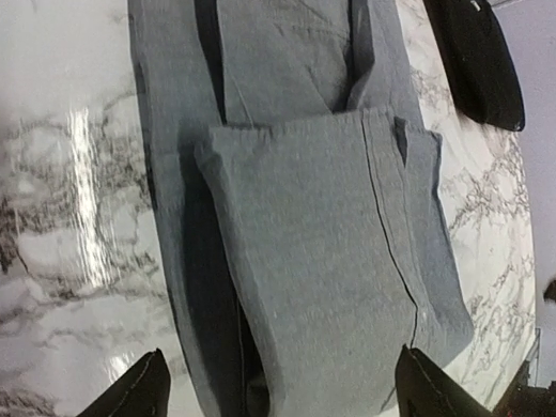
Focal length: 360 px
State the lateral offset of the grey cloth at (266,33) with respect to the gripper tips. Should be 0.4 in left.
How far must you still advance to be level with the grey cloth at (266,33)? That'd be 6.6 in.
